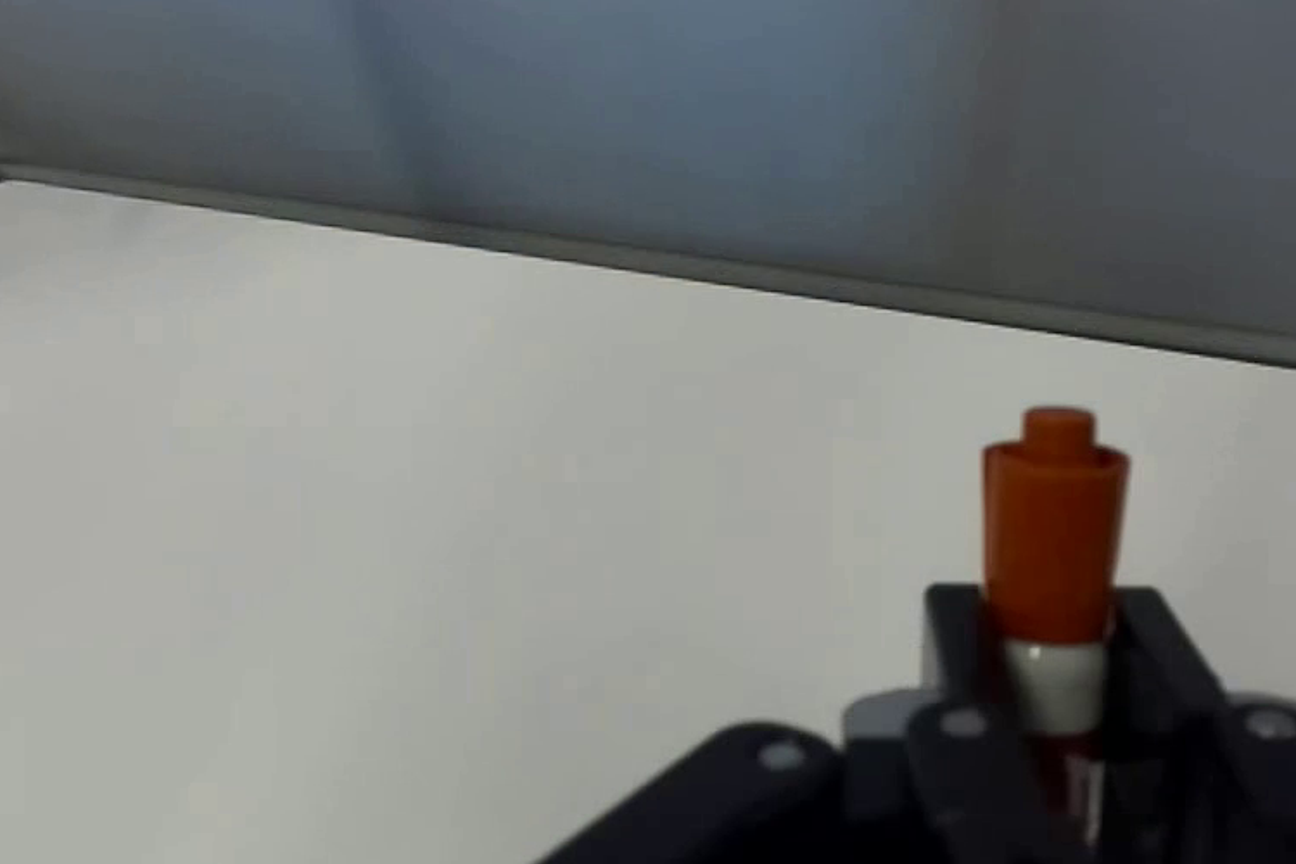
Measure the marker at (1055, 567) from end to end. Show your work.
True size ≈ 4.3 cm
Edge pixels: (1055, 406), (1055, 757)
Size in pixels = 757 - 406 = 351 px
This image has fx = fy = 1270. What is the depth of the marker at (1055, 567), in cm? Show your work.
Depth = focal length * true size / size in pixels = 1270 * 4.3 / 351 = 15.6 cm
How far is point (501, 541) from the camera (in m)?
0.380
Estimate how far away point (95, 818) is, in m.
0.338
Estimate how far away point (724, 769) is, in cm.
11.8
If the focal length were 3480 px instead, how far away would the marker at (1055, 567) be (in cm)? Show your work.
Depth = focal length * true size / size in pixels = 3480 * 4.3 / 351 = 42.6 cm
